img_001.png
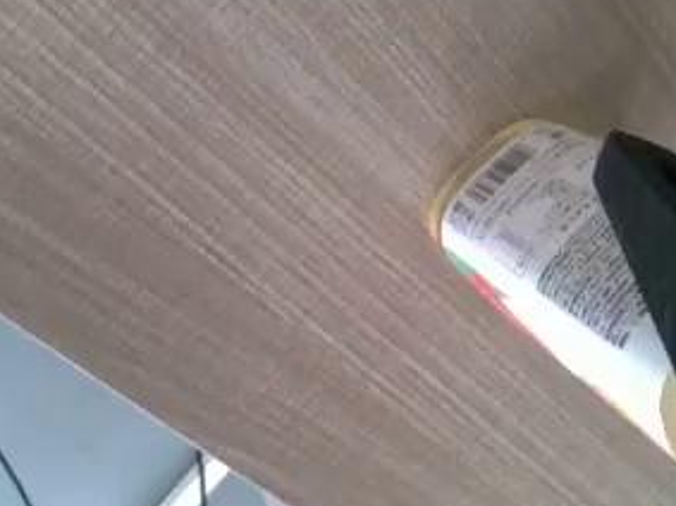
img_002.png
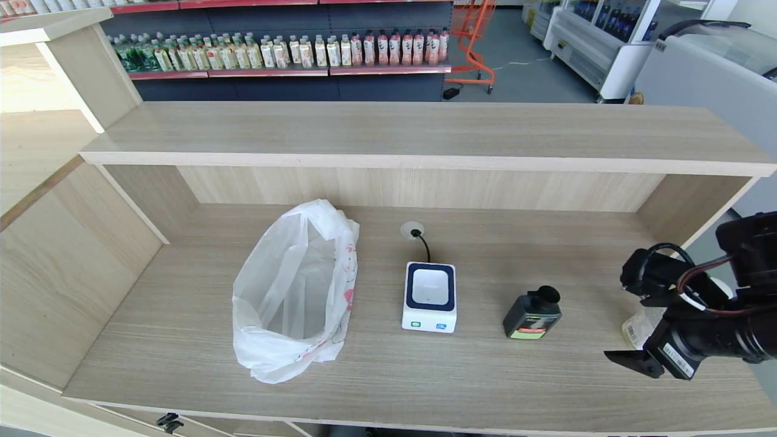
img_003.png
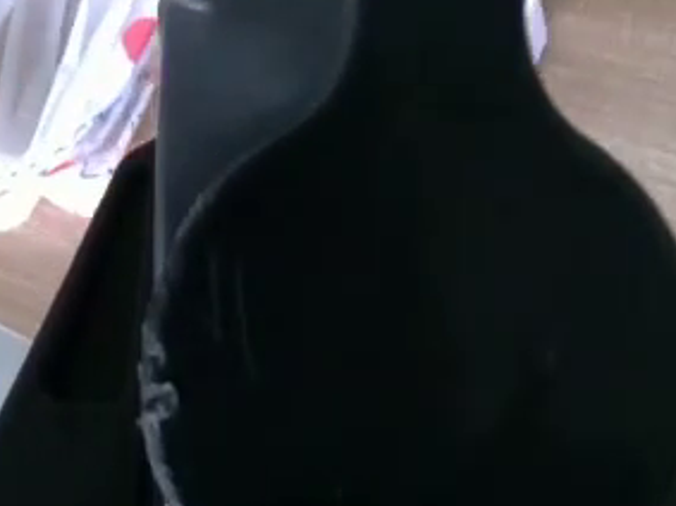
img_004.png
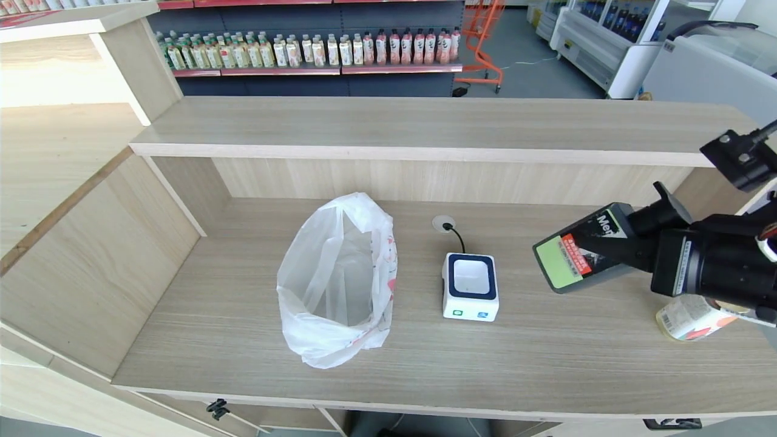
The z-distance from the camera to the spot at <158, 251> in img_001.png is 258 millimetres.
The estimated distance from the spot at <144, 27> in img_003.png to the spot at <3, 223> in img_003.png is 148 millimetres.
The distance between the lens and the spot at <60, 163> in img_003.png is 419 millimetres.
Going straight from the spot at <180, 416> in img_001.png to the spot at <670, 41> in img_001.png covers 221 millimetres.
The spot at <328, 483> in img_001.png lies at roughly 316 millimetres from the camera.
